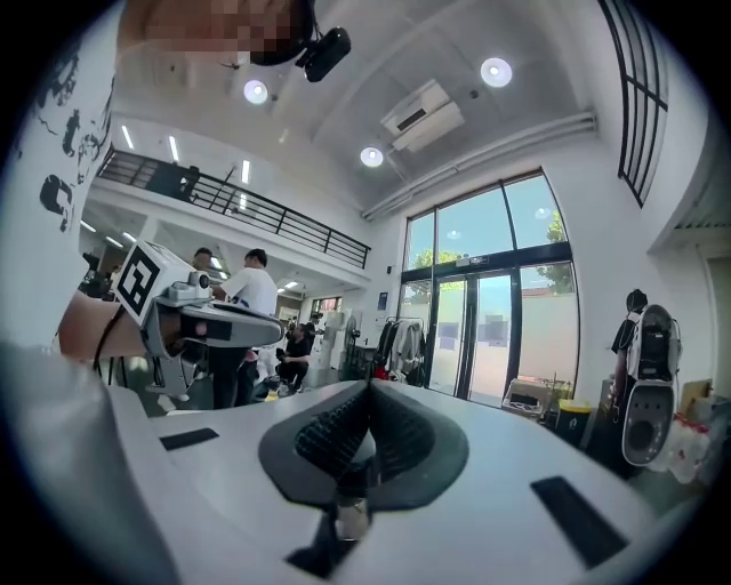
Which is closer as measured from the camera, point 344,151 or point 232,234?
point 232,234

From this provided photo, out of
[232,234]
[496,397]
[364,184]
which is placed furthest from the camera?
[364,184]

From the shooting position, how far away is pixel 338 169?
5519 mm

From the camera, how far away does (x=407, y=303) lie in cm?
524.8

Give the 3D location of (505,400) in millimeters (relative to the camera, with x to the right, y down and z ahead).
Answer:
(2053, 1556, 1962)

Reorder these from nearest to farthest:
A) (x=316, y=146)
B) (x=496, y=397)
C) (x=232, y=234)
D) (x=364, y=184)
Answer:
(x=496, y=397) < (x=232, y=234) < (x=316, y=146) < (x=364, y=184)

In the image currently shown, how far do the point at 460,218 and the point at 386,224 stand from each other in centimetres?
287.4

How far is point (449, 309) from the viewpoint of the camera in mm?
4116

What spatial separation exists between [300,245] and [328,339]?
3.38 m

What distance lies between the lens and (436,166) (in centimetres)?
430.6

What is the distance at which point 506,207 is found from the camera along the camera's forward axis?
326.3 cm

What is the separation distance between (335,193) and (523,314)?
670.5 cm

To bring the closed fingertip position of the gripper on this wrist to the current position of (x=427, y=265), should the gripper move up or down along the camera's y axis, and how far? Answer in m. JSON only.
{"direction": "up", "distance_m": 0.980}

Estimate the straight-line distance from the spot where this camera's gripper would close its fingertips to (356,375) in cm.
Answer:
500.1

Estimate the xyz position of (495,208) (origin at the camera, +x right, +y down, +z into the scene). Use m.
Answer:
(3.185, -2.242, 3.508)

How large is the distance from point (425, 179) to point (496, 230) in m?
2.54

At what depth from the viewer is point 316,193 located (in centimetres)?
553.7

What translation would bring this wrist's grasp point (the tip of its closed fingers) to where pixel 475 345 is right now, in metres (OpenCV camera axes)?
(2.345, 1.008, 3.257)

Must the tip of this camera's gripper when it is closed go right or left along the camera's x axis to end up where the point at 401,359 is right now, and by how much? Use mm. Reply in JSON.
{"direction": "right", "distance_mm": 765}

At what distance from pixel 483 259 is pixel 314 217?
207.66 inches

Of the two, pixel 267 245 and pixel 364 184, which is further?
pixel 364 184

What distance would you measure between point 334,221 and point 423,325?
15.389 ft

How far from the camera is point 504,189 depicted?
3311 mm

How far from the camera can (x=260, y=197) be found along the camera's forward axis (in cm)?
411.8

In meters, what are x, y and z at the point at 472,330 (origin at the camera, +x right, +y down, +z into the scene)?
(2.328, 0.757, 3.522)

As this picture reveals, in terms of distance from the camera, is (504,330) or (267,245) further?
(267,245)

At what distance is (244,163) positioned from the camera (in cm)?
395.7
